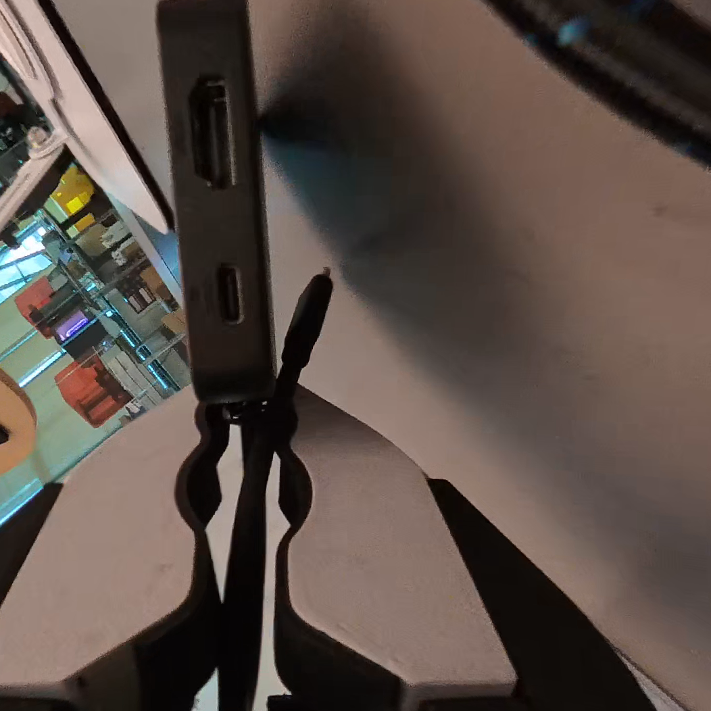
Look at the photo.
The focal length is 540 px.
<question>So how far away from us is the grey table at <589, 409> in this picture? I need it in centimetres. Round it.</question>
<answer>11cm.</answer>
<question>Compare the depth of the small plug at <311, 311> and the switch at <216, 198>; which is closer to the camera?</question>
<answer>The switch.</answer>
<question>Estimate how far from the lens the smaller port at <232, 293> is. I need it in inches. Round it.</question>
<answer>3in.</answer>
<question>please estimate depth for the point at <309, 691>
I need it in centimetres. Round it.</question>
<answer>7cm.</answer>
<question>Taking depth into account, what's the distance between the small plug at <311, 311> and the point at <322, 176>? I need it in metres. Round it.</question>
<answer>0.03m.</answer>
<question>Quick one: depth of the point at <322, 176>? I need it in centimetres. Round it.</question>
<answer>13cm.</answer>
